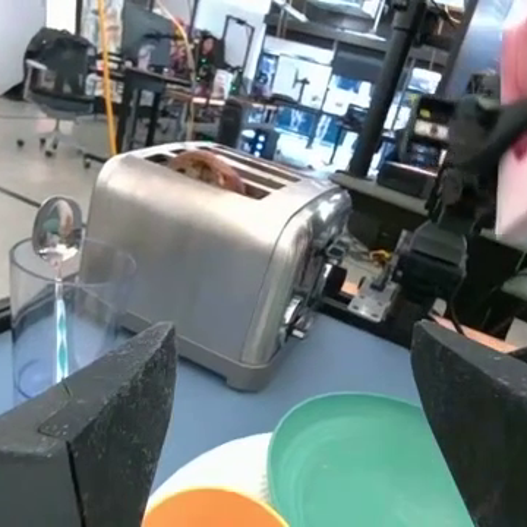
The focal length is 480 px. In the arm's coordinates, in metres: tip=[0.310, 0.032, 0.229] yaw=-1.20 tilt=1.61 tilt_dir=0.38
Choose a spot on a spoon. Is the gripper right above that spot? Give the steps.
Spoon: pixel (56, 230)
Spot straight below the gripper: below the image
Error right in the image ≈ -0.136 m
Error up in the image ≈ 0.234 m
Image right, in the arm's axes = (cos(yaw), sin(yaw)) = (cos(-1.20), sin(-1.20)) = (0.362, -0.932)
Image up, in the arm's axes = (-sin(yaw), cos(yaw)) = (0.932, 0.362)
Move = error right * image right + error up * image up = -0.136 * (0.362, -0.932) + 0.234 * (0.932, 0.362) = (0.169, 0.211) m
New position = tip + move = (0.310, 0.032) + (0.169, 0.211) = (0.479, 0.243) m
Distance to move = sqrt(0.169^2 + 0.211^2) = 0.270 m
Lined up (within 0.02 m)? 0.270 >= 0.02, so no
